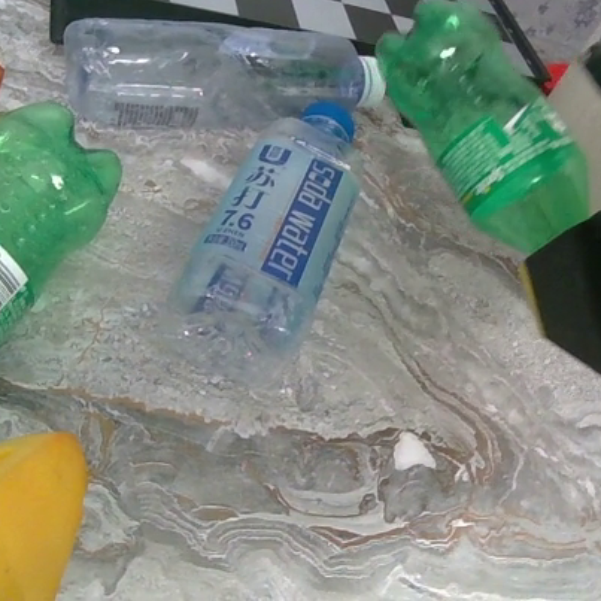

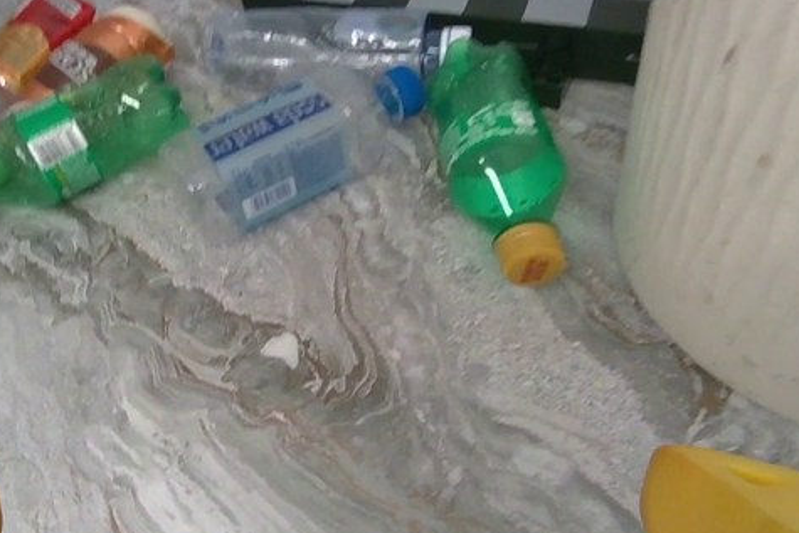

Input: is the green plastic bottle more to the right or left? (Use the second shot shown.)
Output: left
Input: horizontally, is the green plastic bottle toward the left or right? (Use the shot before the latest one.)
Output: right
